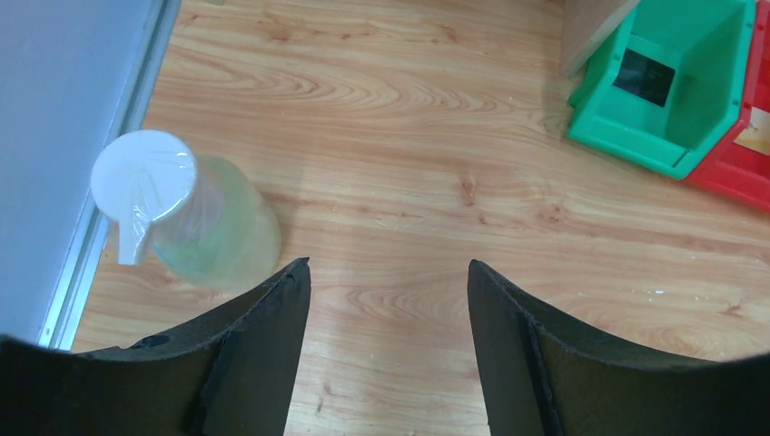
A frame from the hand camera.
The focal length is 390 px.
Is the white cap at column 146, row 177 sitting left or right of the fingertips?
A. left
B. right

A

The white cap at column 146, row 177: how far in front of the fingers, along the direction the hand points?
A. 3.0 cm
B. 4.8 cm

B

